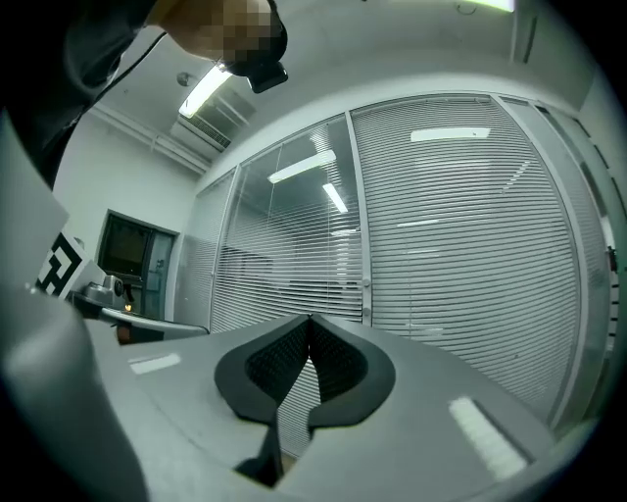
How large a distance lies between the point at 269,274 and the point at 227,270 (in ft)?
1.40

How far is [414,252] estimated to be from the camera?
469 millimetres

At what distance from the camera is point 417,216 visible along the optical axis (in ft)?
1.59

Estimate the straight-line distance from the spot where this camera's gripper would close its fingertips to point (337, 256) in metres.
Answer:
0.52

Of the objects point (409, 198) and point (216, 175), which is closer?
point (409, 198)

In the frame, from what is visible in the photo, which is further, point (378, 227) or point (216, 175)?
point (216, 175)

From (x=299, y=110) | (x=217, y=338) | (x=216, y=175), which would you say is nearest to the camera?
(x=217, y=338)

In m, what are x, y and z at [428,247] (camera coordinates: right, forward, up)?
(0.406, 0.447, 0.001)

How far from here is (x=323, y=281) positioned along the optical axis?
24.36 inches

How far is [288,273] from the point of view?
71.4 centimetres

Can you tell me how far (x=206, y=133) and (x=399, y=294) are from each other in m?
2.82

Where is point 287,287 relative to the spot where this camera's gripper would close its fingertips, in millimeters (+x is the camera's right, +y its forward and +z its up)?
(-121, 589, -140)

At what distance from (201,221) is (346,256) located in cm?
166.7

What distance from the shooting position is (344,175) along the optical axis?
687 millimetres

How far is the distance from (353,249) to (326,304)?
9.90 inches

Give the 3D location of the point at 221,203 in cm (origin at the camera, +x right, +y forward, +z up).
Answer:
(-87.6, 124.6, 42.3)

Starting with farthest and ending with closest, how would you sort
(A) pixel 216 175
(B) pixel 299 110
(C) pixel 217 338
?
(A) pixel 216 175
(B) pixel 299 110
(C) pixel 217 338

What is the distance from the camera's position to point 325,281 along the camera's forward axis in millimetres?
614

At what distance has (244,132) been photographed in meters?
1.58

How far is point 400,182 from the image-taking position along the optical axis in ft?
1.78

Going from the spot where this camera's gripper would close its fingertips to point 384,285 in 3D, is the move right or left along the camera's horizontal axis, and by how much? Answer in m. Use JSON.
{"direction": "right", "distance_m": 0.261}

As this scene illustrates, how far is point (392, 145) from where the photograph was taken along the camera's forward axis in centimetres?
58.9

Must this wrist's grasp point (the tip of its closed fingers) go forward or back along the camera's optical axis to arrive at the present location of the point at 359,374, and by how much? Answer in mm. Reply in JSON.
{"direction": "back", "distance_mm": 48}

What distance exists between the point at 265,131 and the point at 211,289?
156.6 centimetres

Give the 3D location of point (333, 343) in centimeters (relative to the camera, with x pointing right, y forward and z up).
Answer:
(1.2, 8.0, -5.8)

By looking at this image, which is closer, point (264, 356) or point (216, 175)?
point (264, 356)

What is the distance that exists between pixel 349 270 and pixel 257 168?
108.4 centimetres
